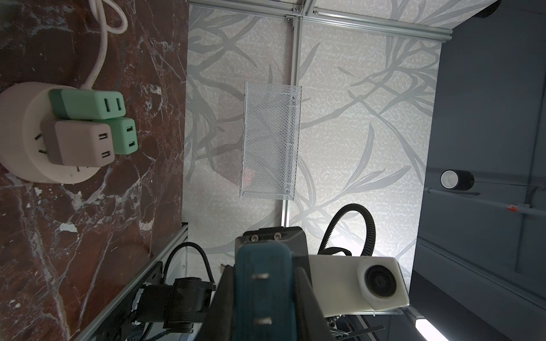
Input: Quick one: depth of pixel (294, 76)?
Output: about 68.9 cm
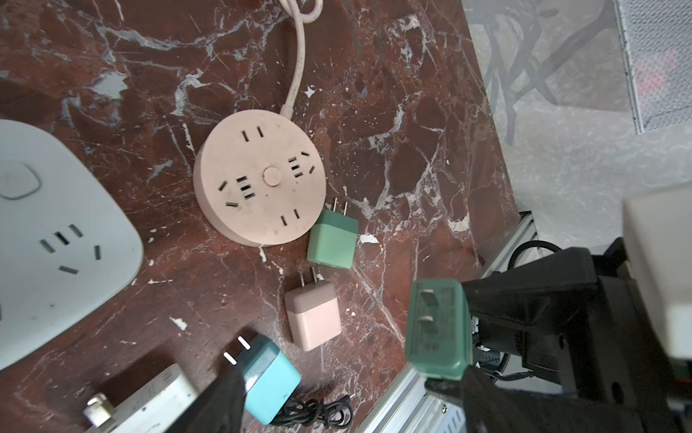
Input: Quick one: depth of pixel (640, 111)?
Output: about 36.2 cm
